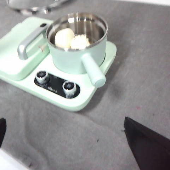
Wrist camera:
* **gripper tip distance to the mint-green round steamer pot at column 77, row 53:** 26.7 centimeters
